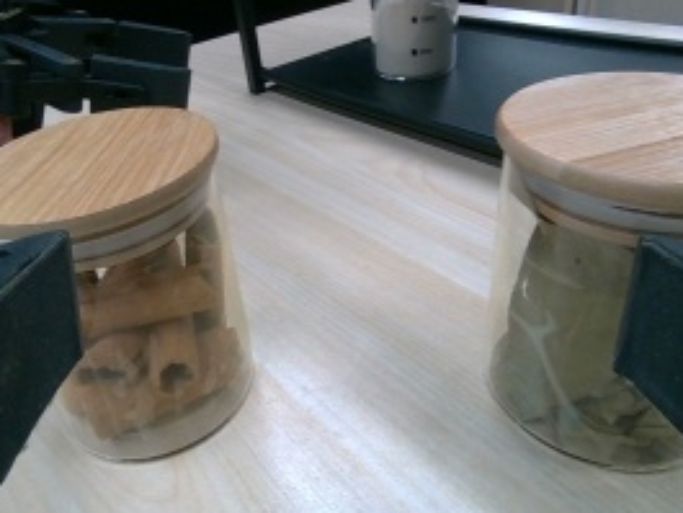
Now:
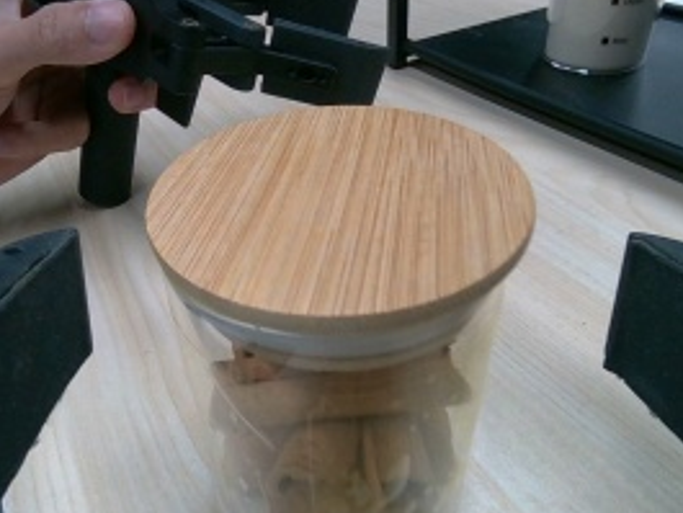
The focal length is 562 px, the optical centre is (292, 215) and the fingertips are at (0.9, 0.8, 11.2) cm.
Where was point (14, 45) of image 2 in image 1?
out of view
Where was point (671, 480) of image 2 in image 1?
[405, 360]
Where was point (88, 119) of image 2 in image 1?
out of view
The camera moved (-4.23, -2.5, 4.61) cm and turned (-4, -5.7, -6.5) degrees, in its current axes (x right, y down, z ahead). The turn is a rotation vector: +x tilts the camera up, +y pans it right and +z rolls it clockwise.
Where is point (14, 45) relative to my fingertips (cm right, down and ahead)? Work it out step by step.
Same point in image 1: out of view, so can't triangulate
Estimated depth ≈ 18.3 cm
Right of the camera ≈ -9.2 cm
Down from the camera ≈ -5.6 cm
Offset = (right, down, depth) - fingertips = (-9.2, -5.6, 18.3) - (0.9, 0.8, 11.2) = (-10.1, -6.4, 7.1) cm
Between the fingers? no
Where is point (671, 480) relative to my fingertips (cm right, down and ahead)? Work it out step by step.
Same point in image 1: (405, 360)
Lens distortion: small
Corrected for the turn = (405, 360) rotated by (4, 5.7, 6.5) degrees = (447, 337)
Parallax in x = 447 - 671 = -224 px
Pixels from centre = 447 - 292 = 155 px
Depth = (focal length · move right - pixels from centre · move ahead) / parallax = (562 · (-4.23) - 155 · 4.61) / (-224) = (-2377.26 - 714.55) / (-224) = -3091.81 / (-224) = 13.8 cm
Right of the camera = (x - centre x) · depth / focal length = (671 - 292) · 13.8 / 562 = 9.3 cm
Down from the camera = (y - centre y) · depth / focal length = (480 - 215) · 13.8 / 562 = 6.5 cm
Offset = (right, down, depth) - fingertips = (9.3, 6.5, 13.8) - (0.9, 0.8, 11.2) = (8.4, 5.7, 2.6) cm
Between the fingers? no
